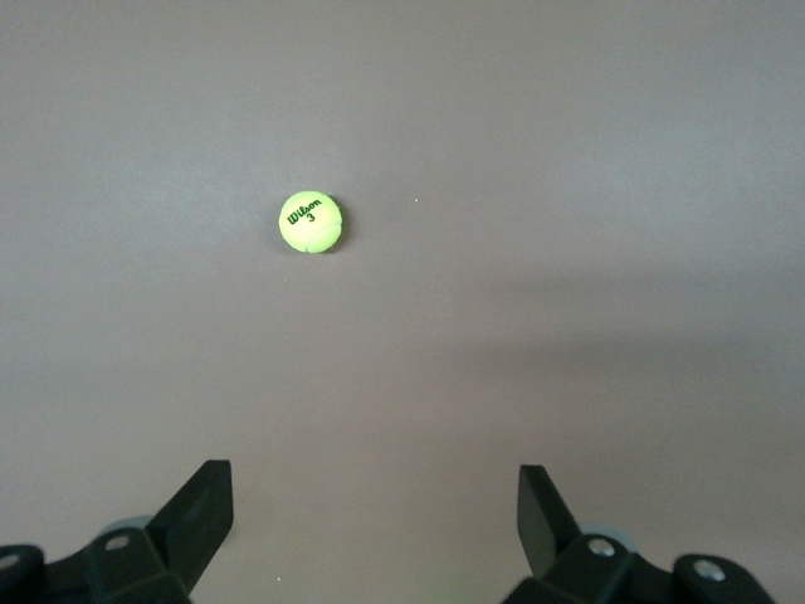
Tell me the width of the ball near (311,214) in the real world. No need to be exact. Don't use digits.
sixty-six millimetres
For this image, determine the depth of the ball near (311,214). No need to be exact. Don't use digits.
five hundred fifteen millimetres
